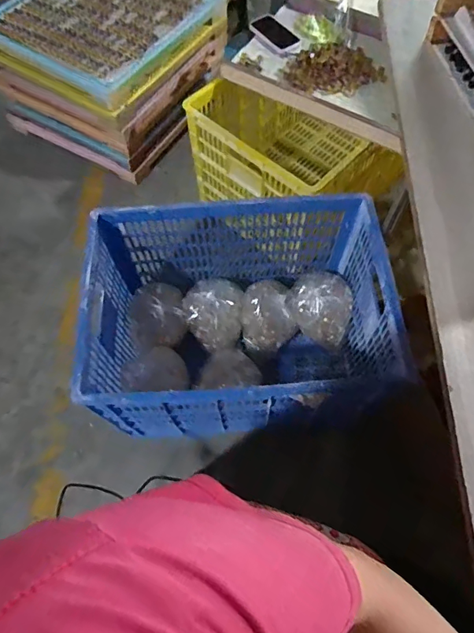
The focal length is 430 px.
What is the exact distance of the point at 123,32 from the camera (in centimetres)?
133.2

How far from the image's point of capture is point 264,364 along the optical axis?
3.937 feet

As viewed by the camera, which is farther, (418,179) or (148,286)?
(148,286)

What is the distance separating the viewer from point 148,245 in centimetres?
108.0

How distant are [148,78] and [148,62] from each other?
0.043m

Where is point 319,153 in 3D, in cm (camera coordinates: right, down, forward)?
(30.3, -59.6, 157.5)

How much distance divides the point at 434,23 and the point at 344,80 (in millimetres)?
462

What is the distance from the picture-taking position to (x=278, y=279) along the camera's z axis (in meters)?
1.234

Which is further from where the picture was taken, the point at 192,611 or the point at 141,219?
the point at 141,219

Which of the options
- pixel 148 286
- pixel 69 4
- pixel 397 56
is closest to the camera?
pixel 397 56

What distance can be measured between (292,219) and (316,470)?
0.632m

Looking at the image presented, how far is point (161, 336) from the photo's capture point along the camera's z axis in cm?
113.6

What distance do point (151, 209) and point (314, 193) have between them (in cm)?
38.7

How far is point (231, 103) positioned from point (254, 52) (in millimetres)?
143

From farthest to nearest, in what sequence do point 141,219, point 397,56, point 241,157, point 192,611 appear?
point 241,157 > point 141,219 > point 397,56 > point 192,611

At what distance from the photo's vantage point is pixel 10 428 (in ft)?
3.758

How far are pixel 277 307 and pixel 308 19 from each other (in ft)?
2.700

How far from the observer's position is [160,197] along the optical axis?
149.5 centimetres

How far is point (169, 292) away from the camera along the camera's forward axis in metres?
1.193

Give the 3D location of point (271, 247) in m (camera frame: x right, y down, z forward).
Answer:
(0.092, -0.180, 1.136)

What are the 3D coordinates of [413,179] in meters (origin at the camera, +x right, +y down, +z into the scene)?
(0.240, -0.186, 0.587)

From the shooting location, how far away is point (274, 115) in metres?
1.442

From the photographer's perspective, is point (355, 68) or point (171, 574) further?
point (355, 68)
